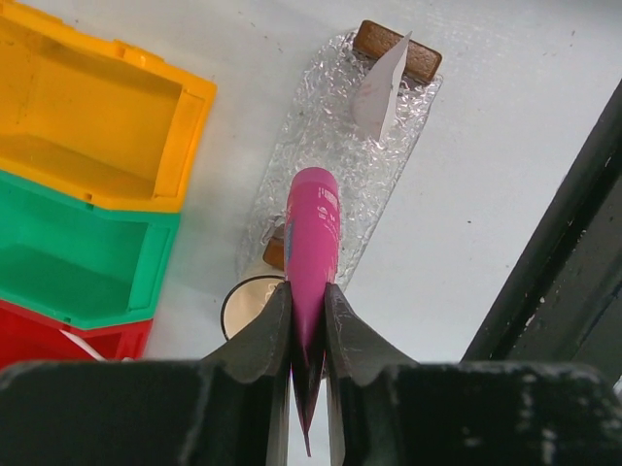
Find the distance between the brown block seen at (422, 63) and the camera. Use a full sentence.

Looking through the camera, the brown block seen at (422, 63) is about 25.4 centimetres away.

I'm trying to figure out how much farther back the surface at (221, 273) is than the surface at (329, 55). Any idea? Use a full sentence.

Behind the surface at (329, 55), at a greater camera distance, sits the surface at (221, 273), by 7.3 centimetres.

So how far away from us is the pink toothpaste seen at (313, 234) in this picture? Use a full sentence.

The depth at the pink toothpaste seen at (313, 234) is 15.8 centimetres.

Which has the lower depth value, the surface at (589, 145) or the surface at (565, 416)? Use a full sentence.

Out of the surface at (589, 145) and the surface at (565, 416), closest to the camera is the surface at (565, 416).

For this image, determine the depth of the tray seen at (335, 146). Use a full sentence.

The range from the camera to the tray seen at (335, 146) is 35.1 centimetres.

